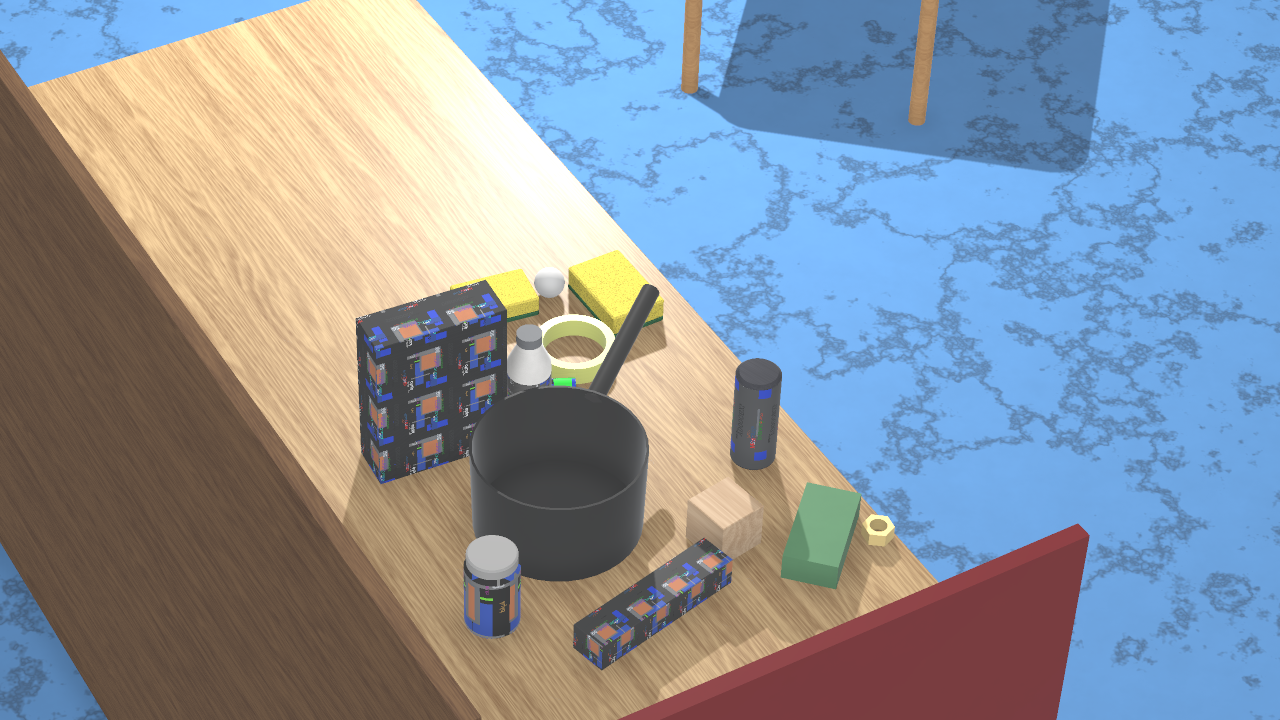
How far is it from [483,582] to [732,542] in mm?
307

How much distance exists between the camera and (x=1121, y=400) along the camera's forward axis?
182.91 inches

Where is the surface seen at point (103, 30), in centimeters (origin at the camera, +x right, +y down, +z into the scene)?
(-90.2, -55.4, 525.1)

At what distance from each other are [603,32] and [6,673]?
167.4cm

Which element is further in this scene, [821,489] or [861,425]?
[861,425]

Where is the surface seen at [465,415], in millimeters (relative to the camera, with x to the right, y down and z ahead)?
(-199, 63, 3565)

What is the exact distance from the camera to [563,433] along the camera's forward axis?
3.580 meters

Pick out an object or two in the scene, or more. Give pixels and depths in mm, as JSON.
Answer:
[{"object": "ball", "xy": [549, 282], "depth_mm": 3797}, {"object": "jar", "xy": [492, 587], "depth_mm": 3339}]

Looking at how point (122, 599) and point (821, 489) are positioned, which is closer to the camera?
point (821, 489)

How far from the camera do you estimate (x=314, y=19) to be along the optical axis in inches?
166.67

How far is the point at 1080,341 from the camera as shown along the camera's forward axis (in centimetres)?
474.1

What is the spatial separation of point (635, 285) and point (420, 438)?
1.269 feet

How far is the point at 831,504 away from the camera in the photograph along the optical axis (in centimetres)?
352.2

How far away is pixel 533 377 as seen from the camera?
3.572m

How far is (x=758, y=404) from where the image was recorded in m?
3.534

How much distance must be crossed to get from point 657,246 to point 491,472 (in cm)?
136.1

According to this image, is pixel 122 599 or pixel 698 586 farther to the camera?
pixel 122 599

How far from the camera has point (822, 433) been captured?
15.005 feet
